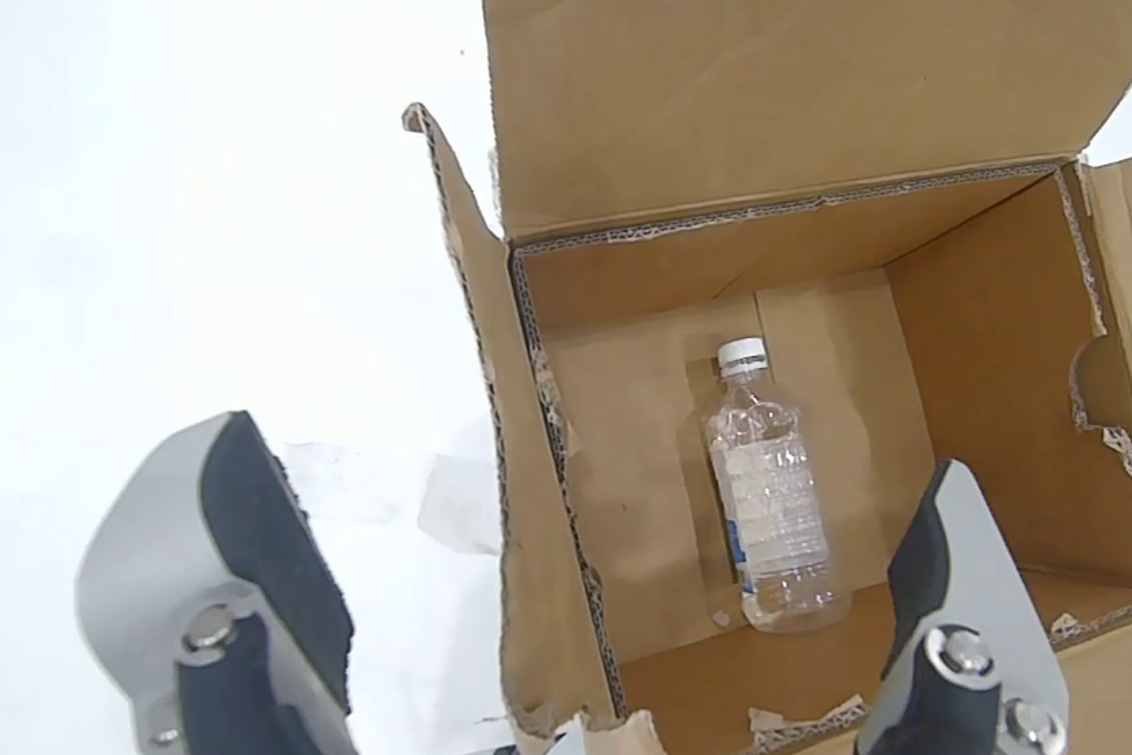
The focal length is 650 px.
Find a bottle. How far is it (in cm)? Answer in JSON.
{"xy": [763, 471], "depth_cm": 40.2}
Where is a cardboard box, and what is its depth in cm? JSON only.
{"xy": [810, 117], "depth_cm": 25.8}
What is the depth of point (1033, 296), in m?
0.367
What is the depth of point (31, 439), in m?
0.362
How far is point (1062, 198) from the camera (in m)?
0.335
